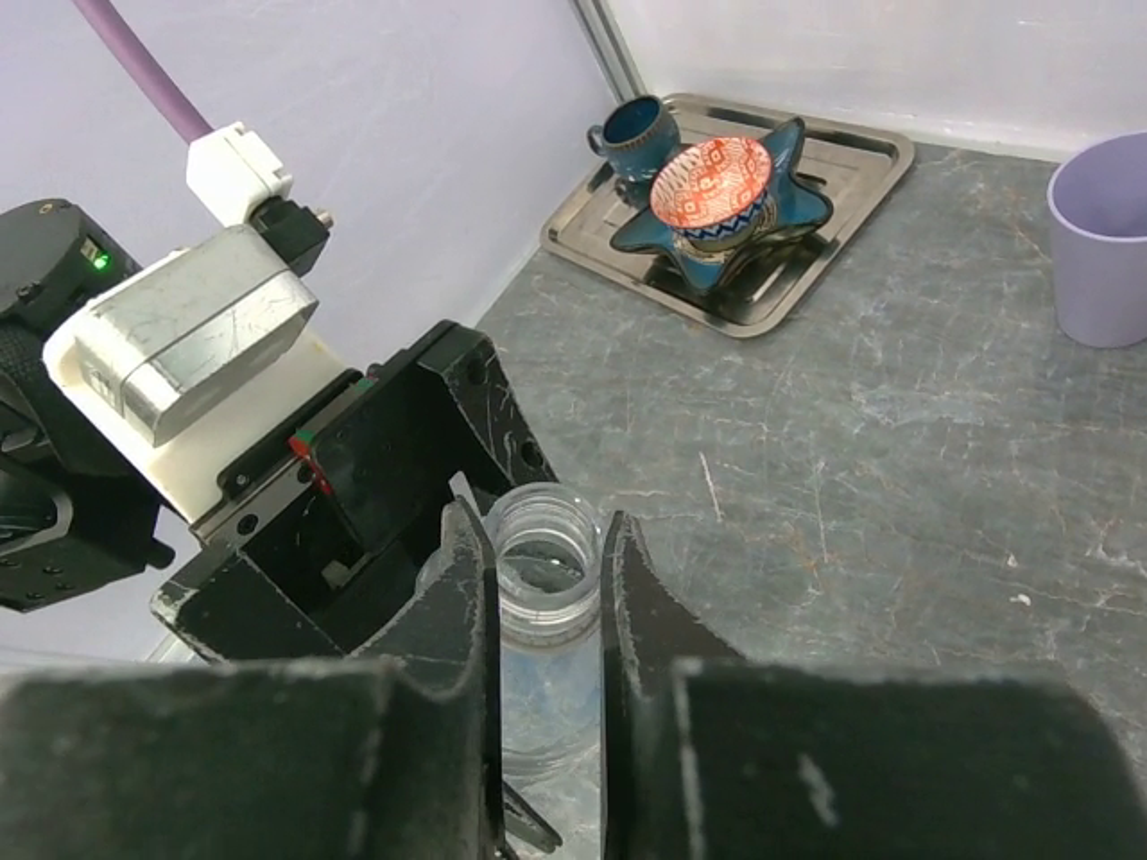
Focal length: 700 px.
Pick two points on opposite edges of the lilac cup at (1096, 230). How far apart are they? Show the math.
Actual span ~ 13.7 cm
Edge pixels: (1096, 146), (1096, 346)
Span in pixels = 346 - 146 = 200 px
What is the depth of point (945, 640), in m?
0.450
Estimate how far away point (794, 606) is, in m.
0.505
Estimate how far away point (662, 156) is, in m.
0.782
